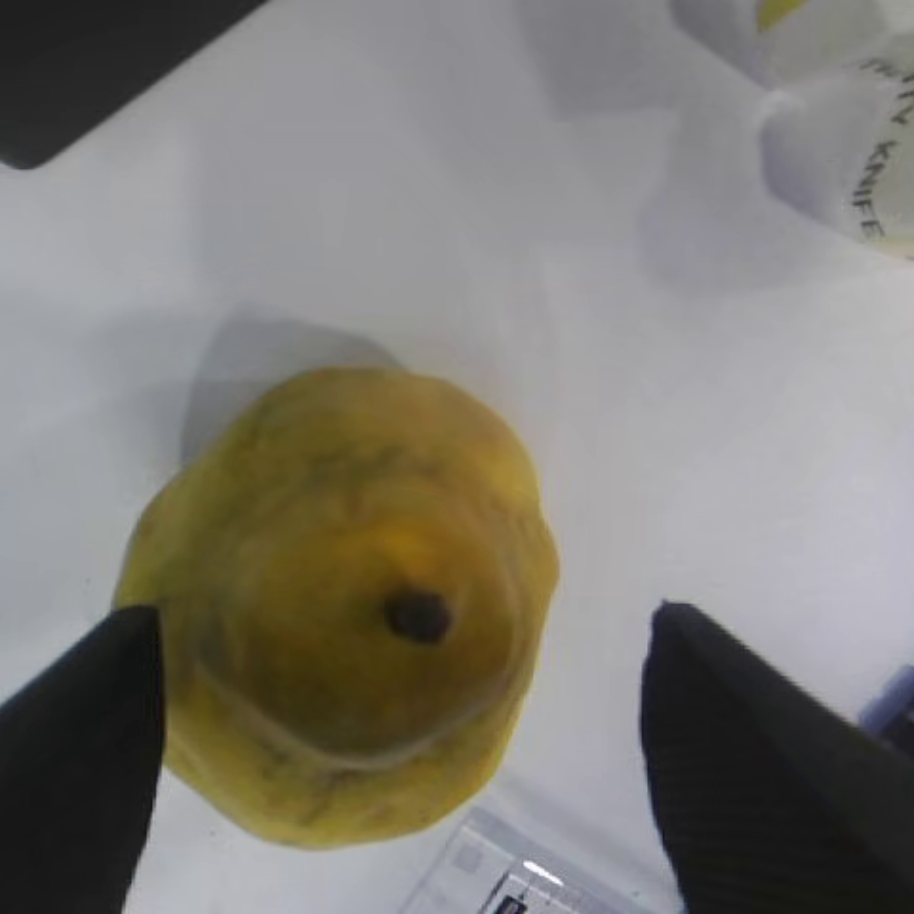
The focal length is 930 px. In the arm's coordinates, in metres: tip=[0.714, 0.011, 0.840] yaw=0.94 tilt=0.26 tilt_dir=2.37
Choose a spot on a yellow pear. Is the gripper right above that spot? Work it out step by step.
Yellow pear: pixel (349, 566)
Where the gripper would land: (403, 672)
Error right in the image: about -0.007 m
Error up in the image: about 0.020 m
Image right, in the arm's axes = (cos(yaw), sin(yaw)) = (cos(0.94), sin(0.94)) = (0.590, 0.808)
Image up, in the arm's axes = (-sin(yaw), cos(yaw)) = (-0.808, 0.590)
Move = error right * image right + error up * image up = -0.007 * (0.590, 0.808) + 0.020 * (-0.808, 0.590) = (-0.020, 0.006) m
Goal = tip + move = (0.714, 0.011) + (-0.020, 0.006) = (0.694, 0.017) m
Length of the move = sqrt((-0.020)^2 + 0.006^2) = 0.021 m
Lined up (within 0.02 m)? 0.021 >= 0.02, so no
